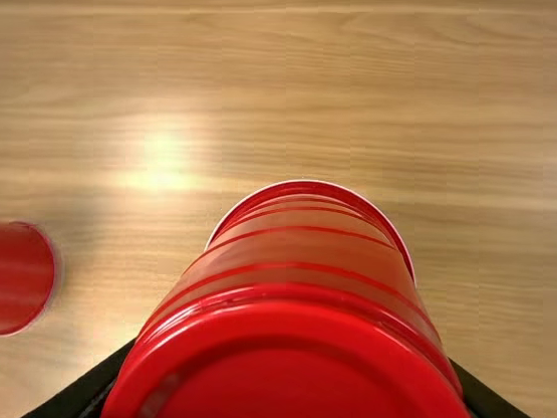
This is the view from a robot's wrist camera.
Report the point-to-point distance between the held cup seen at (x=296, y=351) and point (x=340, y=47).

33.5 centimeters

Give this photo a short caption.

Red cup held above a wooden surface

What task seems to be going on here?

Picking up or stacking red cups

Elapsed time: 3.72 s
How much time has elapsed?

3.72 s

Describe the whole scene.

A large red cup, or possibly a stack of them, fills the lower middle of the view, with dark gripper parts on either side of it. Below is a light wood-grain surface with a bright patch of reflected light. Another round red object is partly visible at the left edge.

Find the distance between the held cup seen at (x=296, y=351) and the camera.

6.1 centimeters

